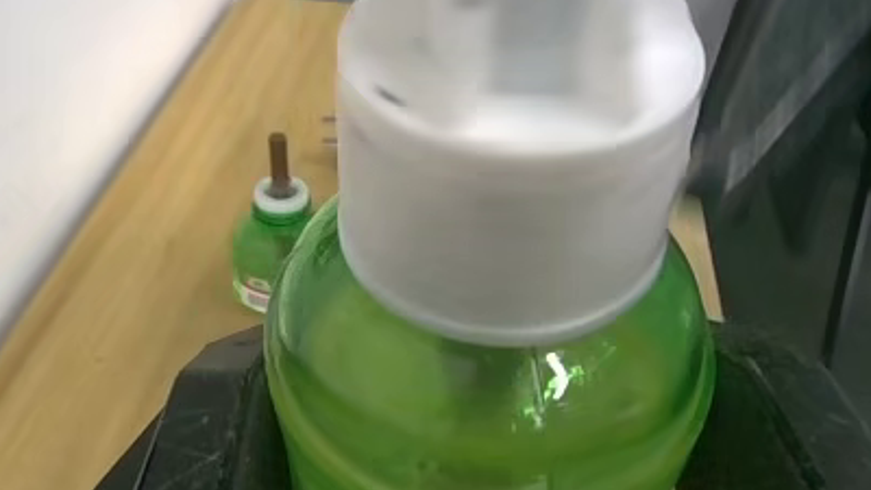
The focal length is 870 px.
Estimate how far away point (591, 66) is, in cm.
5.6
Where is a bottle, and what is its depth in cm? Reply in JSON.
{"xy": [279, 216], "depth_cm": 34.3}
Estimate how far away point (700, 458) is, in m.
0.082
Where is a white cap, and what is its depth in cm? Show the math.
Position in the image: (521, 51)
Opposite edges: (340, 52), (702, 52)
Span in pixels = 702 - 340 = 362 px
Physical span: about 2.5 cm
Distance = focal length * physical span / span in pixels = 870 * 2.5 / 362 = 6.0 cm
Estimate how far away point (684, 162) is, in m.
0.062
